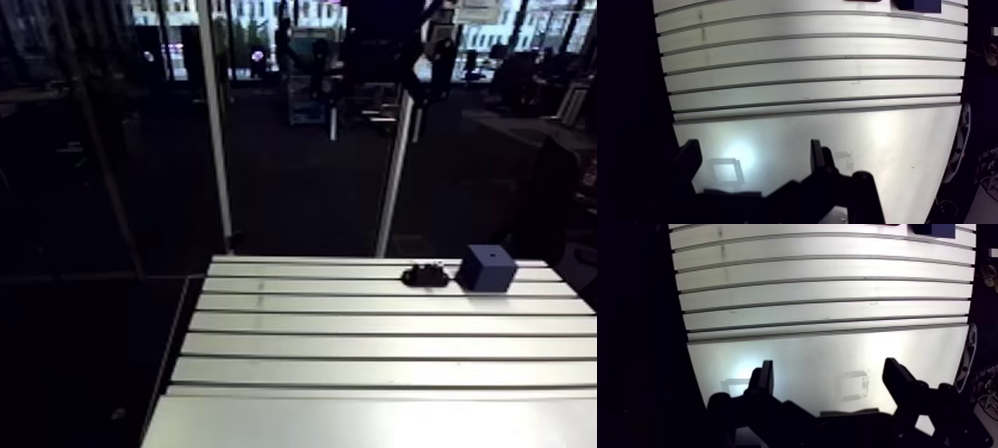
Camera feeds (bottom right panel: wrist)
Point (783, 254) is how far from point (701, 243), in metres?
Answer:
It comes to 0.184 metres.
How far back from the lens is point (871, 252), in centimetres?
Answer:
About 46.5 centimetres.
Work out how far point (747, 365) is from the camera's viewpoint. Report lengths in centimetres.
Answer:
That's 55.7 centimetres.
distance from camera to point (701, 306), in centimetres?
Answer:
Depth: 50.1 centimetres.
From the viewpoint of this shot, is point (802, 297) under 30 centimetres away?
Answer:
no
